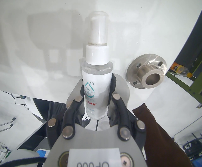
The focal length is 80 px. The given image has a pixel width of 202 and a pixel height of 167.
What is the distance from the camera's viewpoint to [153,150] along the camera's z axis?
0.310m

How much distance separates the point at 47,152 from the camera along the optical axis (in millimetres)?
499

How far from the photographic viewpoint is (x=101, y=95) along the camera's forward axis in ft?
0.340

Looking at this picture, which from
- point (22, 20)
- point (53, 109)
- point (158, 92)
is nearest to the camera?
point (22, 20)

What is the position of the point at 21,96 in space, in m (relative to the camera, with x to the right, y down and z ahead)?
(-0.545, 0.117, 0.511)

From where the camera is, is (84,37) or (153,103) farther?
(153,103)

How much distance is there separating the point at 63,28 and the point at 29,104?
77.4 cm

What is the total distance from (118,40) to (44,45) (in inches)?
3.98

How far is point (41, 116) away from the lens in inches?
25.74

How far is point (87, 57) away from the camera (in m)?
0.087

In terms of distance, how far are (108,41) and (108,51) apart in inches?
0.75

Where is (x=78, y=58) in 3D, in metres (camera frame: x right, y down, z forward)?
(-0.029, -0.032, 0.109)

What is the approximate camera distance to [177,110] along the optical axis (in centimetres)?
107.5

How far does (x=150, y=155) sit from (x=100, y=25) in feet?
1.698

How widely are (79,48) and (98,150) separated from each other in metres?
0.107

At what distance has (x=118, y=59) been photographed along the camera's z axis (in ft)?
0.349

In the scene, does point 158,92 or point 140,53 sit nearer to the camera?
point 140,53

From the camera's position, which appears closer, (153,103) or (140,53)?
(140,53)

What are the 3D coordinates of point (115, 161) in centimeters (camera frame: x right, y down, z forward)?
(1.1, 4.9, 4.2)

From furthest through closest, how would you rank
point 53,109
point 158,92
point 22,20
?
point 158,92
point 53,109
point 22,20

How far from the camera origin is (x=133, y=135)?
6.1cm

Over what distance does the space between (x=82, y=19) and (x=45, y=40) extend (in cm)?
5.7

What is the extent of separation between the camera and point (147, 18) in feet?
0.259
